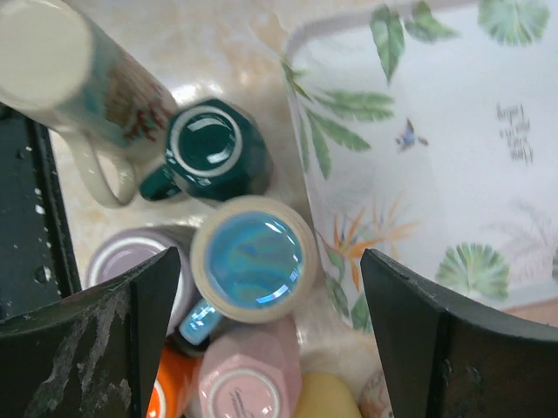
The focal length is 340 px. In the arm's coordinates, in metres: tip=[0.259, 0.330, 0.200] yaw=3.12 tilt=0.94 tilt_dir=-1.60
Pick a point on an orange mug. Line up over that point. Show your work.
Orange mug: pixel (177, 374)
Going straight down, the gripper lands at: (270, 250)
Gap right in the image ≈ -0.072 m
Gap up in the image ≈ -0.099 m
Image right, in the arm's axes = (cos(yaw), sin(yaw)) = (cos(3.12), sin(3.12)) = (-1.000, 0.022)
Image up, in the arm's axes = (-sin(yaw), cos(yaw)) = (-0.022, -1.000)
Move = gap right × image right + gap up × image up = -0.072 × (-1.000, 0.022) + (-0.099) × (-0.022, -1.000) = (0.074, 0.097) m
New position = tip + move = (0.259, 0.330) + (0.074, 0.097) = (0.333, 0.427) m
Length of the move = √(0.074² + 0.097²) = 0.122 m
Lined up before moving (within 0.02 m)? 0.122 ≥ 0.02, so no
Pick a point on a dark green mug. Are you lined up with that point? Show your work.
Dark green mug: pixel (218, 160)
Going straight down, the gripper lands at: (270, 250)
Gap right in the image ≈ -0.035 m
Gap up in the image ≈ 0.059 m
Image right, in the arm's axes = (cos(yaw), sin(yaw)) = (cos(3.12), sin(3.12)) = (-1.000, 0.022)
Image up, in the arm's axes = (-sin(yaw), cos(yaw)) = (-0.022, -1.000)
Move = gap right × image right + gap up × image up = -0.035 × (-1.000, 0.022) + 0.059 × (-0.022, -1.000) = (0.034, -0.060) m
New position = tip + move = (0.259, 0.330) + (0.034, -0.060) = (0.293, 0.270) m
Length of the move = √(0.034² + (-0.060)²) = 0.069 m
Lined up (within 0.02 m)? 0.069 ≥ 0.02, so no
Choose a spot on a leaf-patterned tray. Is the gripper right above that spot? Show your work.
Leaf-patterned tray: pixel (423, 108)
Going straight down, the gripper lands at: (270, 250)
Gap right in the image ≈ 0.149 m
Gap up in the image ≈ 0.135 m
Image right, in the arm's axes = (cos(yaw), sin(yaw)) = (cos(3.12), sin(3.12)) = (-1.000, 0.022)
Image up, in the arm's axes = (-sin(yaw), cos(yaw)) = (-0.022, -1.000)
Move = gap right × image right + gap up × image up = 0.149 × (-1.000, 0.022) + 0.135 × (-0.022, -1.000) = (-0.152, -0.132) m
New position = tip + move = (0.259, 0.330) + (-0.152, -0.132) = (0.107, 0.198) m
Length of the move = √((-0.152)² + (-0.132)²) = 0.201 m
Lined up (within 0.02 m)? 0.201 ≥ 0.02, so no
